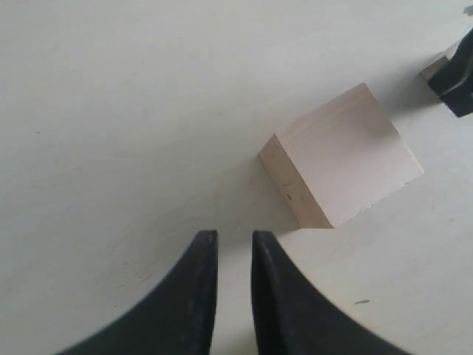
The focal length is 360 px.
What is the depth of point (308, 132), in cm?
25.9
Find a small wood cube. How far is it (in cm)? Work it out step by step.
Location: (341, 158)
Opposite edges: (282, 194), (393, 126)
Apparent size = sqrt((393 - 282)^2 + (194 - 126)^2) = 130 px
Actual size ≈ 10.1 cm
Distance from the camera = focal length * actual size / apparent size = 360 * 10.1 / 130 = 28.0 cm
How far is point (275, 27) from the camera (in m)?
0.356
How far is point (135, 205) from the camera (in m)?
0.311
